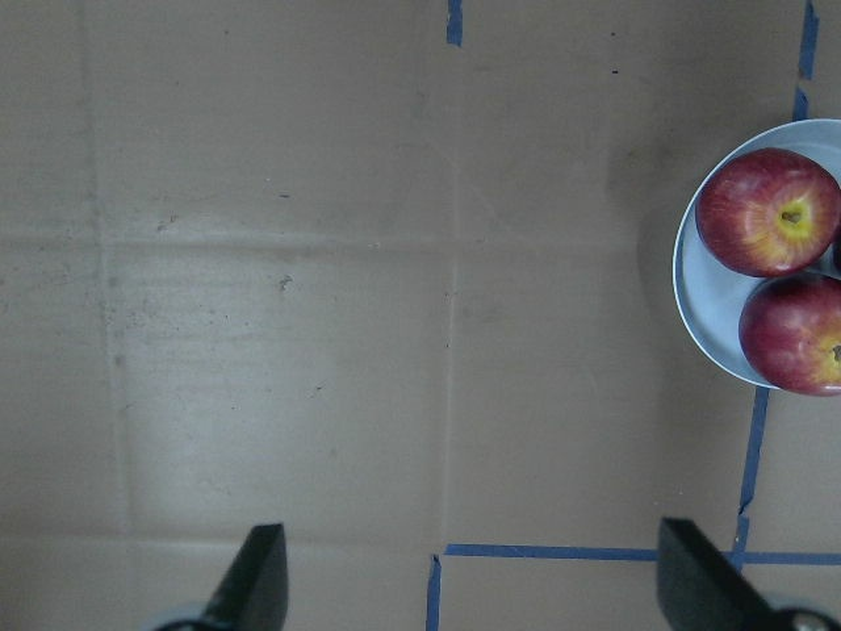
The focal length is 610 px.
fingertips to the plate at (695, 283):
right 17.6 cm; up 5.4 cm; forward 27.4 cm
